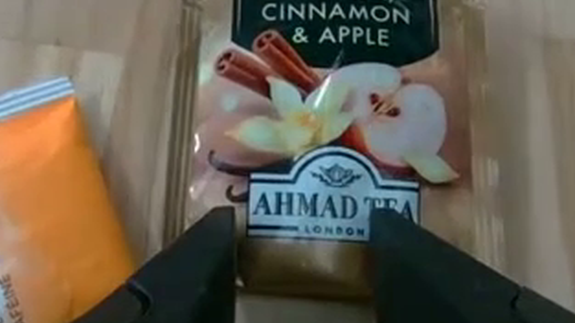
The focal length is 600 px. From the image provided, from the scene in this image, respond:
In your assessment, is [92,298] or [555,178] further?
[555,178]

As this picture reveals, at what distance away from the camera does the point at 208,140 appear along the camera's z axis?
112 mm

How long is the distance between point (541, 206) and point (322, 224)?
1.83 inches

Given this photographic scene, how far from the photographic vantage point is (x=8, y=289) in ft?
0.334

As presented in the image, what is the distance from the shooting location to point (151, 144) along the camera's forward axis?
0.122 meters

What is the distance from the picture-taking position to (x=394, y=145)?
114 mm

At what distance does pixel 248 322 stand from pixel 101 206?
0.035 m

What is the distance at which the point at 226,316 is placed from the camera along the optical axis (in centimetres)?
9.1

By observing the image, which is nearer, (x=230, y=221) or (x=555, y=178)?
(x=230, y=221)

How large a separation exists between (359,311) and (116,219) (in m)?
0.049

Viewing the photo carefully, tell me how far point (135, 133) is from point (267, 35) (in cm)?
3.4

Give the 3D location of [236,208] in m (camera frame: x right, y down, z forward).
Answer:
(-0.010, 0.009, 0.110)

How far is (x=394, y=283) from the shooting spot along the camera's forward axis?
0.095 metres

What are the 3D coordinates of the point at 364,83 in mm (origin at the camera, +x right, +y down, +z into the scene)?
(15, -15, 115)

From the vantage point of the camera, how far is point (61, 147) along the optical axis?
0.367ft

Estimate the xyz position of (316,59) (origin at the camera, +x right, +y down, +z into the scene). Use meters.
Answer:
(0.006, -0.020, 0.116)

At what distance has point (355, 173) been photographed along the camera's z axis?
4.43 inches

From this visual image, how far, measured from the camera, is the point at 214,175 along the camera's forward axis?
4.37 inches

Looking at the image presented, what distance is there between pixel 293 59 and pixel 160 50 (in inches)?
1.27

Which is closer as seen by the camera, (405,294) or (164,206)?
(405,294)

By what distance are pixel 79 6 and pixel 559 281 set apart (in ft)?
0.381
